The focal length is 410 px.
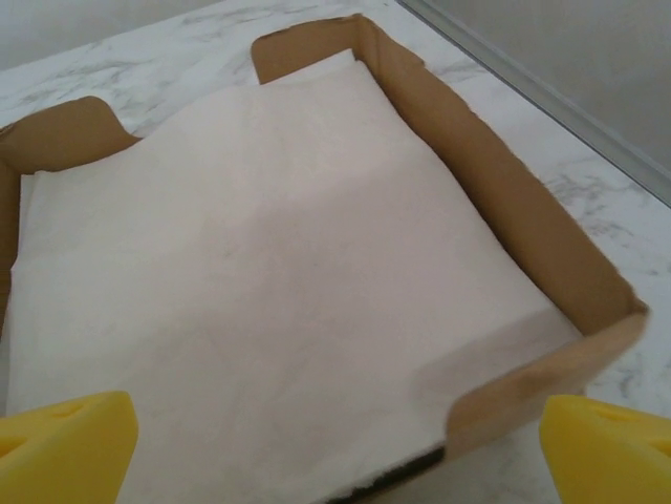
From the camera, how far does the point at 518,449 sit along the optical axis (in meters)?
0.142

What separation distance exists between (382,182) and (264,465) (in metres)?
0.123

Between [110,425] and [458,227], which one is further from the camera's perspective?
[458,227]

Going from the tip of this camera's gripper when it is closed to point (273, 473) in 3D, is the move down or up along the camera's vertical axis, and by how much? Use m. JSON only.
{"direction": "down", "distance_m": 0.031}

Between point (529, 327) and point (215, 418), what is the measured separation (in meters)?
0.111

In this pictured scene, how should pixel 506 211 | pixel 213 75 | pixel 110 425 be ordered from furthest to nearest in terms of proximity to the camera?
pixel 213 75 → pixel 506 211 → pixel 110 425

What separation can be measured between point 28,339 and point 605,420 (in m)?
0.189

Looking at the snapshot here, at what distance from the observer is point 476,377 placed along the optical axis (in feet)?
0.450

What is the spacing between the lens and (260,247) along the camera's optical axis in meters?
0.171

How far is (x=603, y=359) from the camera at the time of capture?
4.42 inches

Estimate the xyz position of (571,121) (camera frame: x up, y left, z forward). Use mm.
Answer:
(88, -155, 267)

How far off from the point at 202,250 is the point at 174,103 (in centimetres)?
17.8

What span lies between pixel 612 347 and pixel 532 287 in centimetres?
4.4

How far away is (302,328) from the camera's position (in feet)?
0.491

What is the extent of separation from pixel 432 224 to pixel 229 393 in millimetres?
101

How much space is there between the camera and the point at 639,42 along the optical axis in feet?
0.827

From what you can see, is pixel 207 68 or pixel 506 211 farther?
pixel 207 68

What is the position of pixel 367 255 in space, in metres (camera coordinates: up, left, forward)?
(0.000, -0.013, 0.165)

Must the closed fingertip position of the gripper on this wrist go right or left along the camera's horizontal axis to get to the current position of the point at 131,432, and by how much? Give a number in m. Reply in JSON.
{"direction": "left", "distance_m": 0.047}

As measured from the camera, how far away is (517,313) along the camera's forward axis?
14.6 centimetres

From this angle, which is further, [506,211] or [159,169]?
[159,169]

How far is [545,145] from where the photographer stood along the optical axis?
22.7 cm

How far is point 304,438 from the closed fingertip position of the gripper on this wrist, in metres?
0.045

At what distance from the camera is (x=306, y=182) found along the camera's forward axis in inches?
7.56

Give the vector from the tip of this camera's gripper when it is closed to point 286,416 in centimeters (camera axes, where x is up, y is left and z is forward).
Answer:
(-1.6, 1.6, 4.1)

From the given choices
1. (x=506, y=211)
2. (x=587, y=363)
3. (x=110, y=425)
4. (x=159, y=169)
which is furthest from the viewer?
(x=159, y=169)

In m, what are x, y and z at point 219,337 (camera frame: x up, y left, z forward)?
(-0.030, 0.042, 0.150)
